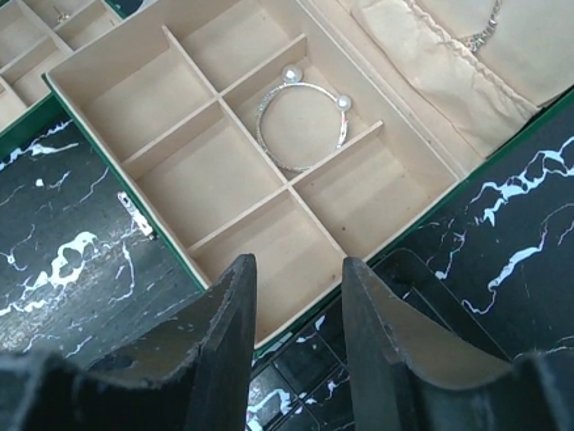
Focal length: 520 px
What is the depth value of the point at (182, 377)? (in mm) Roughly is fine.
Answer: 66 mm
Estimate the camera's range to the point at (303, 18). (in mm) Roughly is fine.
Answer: 354 mm
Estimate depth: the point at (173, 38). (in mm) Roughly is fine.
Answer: 364 mm
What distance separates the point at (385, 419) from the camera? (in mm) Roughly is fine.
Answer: 71 mm
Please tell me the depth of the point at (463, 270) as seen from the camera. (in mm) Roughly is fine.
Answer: 367 mm
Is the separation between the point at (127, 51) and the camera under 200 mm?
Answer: no
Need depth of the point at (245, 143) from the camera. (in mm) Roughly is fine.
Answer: 378 mm
